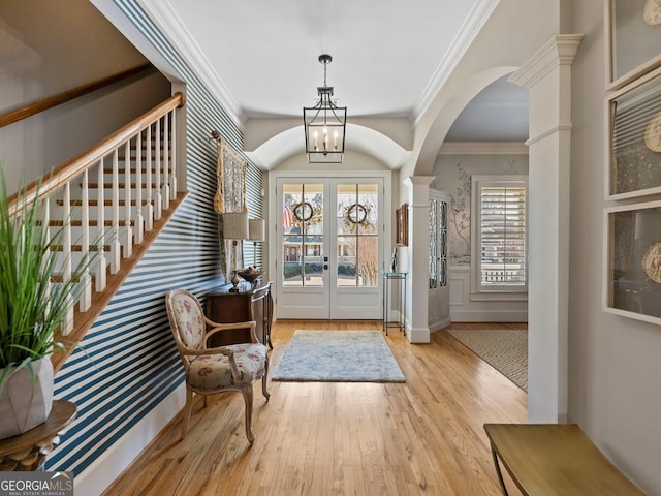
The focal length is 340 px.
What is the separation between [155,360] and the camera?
2.29 m

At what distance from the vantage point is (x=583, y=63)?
146 cm

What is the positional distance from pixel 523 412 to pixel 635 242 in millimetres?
1850

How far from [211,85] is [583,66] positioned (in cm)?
286

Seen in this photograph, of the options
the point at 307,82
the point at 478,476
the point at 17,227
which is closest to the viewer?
the point at 17,227

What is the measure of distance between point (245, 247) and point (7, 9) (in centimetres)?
284

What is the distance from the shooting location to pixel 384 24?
7.95ft

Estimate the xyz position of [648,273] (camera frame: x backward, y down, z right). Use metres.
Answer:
(-1.14, 0.08, 1.06)

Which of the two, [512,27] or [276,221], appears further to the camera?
[276,221]

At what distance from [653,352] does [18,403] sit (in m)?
1.93

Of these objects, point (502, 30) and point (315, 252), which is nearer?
point (502, 30)

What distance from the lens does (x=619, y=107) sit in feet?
4.07

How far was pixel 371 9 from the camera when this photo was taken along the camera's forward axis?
7.47 feet

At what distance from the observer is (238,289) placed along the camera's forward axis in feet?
10.1

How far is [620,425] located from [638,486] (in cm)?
19

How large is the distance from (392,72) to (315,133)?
3.04 ft

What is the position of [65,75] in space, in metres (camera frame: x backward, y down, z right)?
(-2.78, -1.40, -2.15)

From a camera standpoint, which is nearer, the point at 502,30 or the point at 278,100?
the point at 502,30

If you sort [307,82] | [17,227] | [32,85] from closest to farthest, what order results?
[17,227] < [32,85] < [307,82]

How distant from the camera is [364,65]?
9.79ft

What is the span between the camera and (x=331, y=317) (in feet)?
17.8

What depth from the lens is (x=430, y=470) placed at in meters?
1.87

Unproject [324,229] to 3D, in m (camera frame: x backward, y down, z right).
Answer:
(-5.37, -0.28, -0.09)
